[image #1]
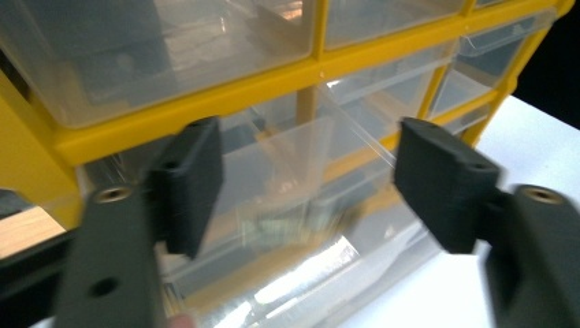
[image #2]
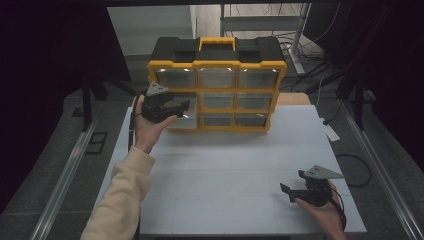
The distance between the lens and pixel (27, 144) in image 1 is 0.11m.
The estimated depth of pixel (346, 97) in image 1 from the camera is 0.18m.
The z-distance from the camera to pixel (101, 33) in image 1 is 0.11m.
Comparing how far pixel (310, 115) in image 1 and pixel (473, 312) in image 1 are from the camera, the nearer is pixel (310, 115) in image 1.
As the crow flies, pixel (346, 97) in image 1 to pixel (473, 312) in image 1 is 0.24m.
